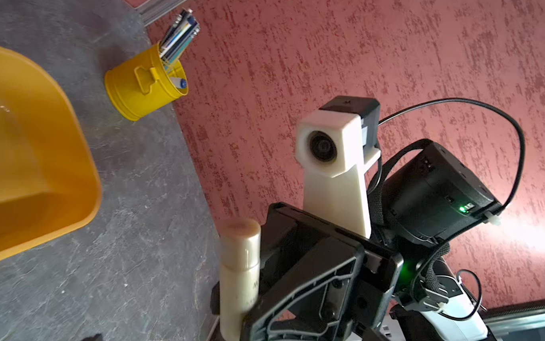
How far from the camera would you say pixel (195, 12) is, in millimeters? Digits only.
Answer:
748
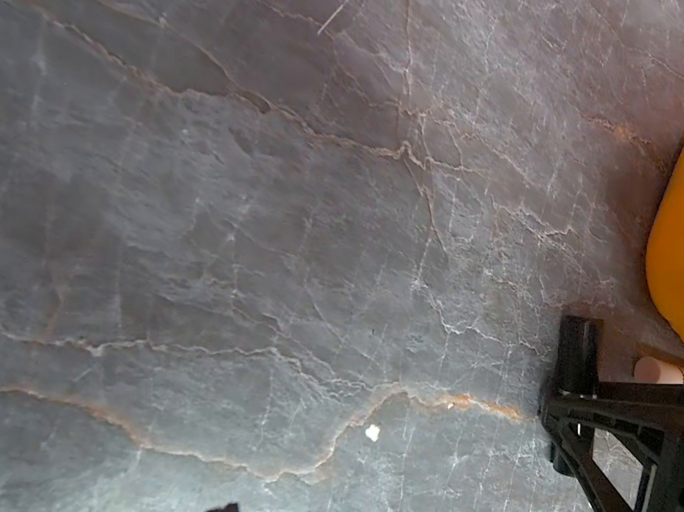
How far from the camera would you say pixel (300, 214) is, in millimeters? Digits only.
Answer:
184
